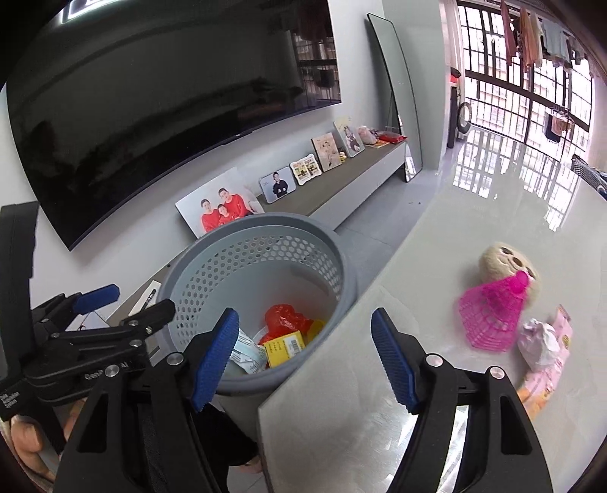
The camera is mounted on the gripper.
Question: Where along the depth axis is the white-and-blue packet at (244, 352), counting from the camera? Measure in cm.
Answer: 37.9 centimeters.

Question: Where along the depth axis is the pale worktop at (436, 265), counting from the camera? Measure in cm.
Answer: 21.7 centimeters.

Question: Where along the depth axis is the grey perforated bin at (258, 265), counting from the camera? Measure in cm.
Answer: 41.3 centimeters.

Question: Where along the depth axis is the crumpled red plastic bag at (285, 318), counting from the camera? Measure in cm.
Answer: 42.2 centimeters.

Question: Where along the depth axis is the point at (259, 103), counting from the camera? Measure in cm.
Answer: 76.6 centimeters.

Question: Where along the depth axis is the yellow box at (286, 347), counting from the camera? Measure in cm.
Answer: 34.6 centimeters.

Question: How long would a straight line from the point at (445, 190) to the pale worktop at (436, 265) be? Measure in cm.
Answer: 18.1 centimeters.

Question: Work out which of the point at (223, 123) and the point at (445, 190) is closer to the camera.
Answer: The point at (445, 190).

